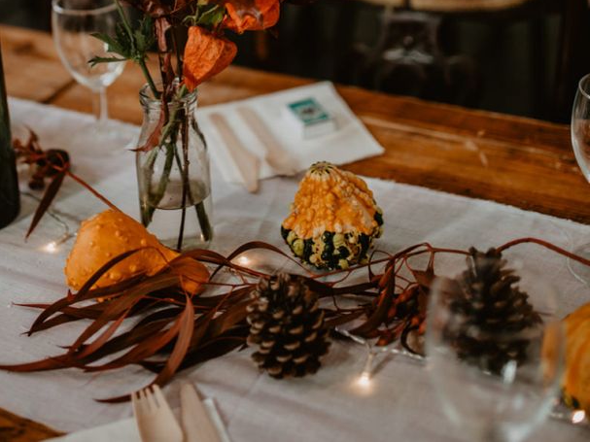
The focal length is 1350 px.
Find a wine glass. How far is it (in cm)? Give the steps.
Pixel: (494, 363)
Edge pixels: (457, 280), (521, 439)
Apparent size = √((521 - 457)² + (439 - 280)²) = 171 px
Physical size ≈ 10.8 cm
Distance = focal length × physical size / apparent size = 1350 × 10.8 / 171 = 85.3 cm
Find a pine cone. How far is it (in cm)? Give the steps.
Pixel: (489, 313)
Edge pixels: (484, 253), (495, 372)
Apparent size = √((495 - 484)² + (372 - 253)²) = 120 px
Physical size ≈ 8.1 cm
Distance = focal length × physical size / apparent size = 1350 × 8.1 / 120 = 91.1 cm
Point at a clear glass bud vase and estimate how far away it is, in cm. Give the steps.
Pixel: (173, 173)
Edge pixels: (148, 85), (183, 249)
Apparent size = √((183 - 148)² + (249 - 85)²) = 168 px
Physical size ≈ 13.8 cm
Distance = focal length × physical size / apparent size = 1350 × 13.8 / 168 = 110.9 cm
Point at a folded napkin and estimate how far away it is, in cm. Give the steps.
Pixel: (285, 133)
Edge pixels: (205, 133), (368, 131)
Apparent size = √((368 - 205)² + (133 - 131)²) = 163 px
Physical size ≈ 16.2 cm
Distance = focal length × physical size / apparent size = 1350 × 16.2 / 163 = 134.2 cm
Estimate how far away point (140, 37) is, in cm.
104.5
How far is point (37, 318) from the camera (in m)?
1.072
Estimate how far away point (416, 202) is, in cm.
121.4
